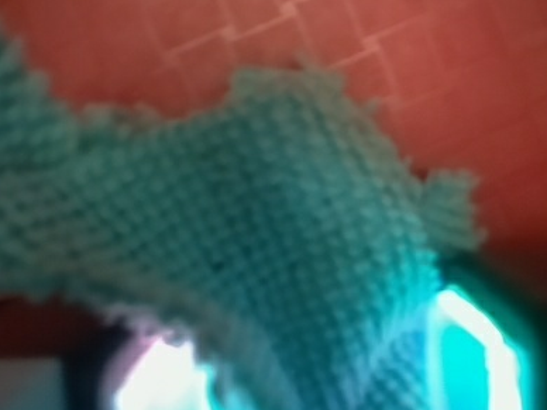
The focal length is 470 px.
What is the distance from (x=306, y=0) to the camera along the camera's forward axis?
0.202 feet

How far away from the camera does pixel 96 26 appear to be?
0.06 meters

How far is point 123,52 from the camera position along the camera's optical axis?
64 millimetres

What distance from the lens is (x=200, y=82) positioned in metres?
0.06

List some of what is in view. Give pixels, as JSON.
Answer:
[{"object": "cloth", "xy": [210, 223]}]

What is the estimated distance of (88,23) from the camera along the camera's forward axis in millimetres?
63

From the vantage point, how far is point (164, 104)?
0.06m

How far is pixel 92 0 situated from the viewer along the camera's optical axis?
6.3 cm

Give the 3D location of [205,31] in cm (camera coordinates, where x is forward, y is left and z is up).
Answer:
(6.3, 1.0, 2.4)

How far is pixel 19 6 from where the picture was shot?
2.48 inches

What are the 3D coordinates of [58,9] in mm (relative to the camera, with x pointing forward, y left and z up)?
(63, 30, 27)
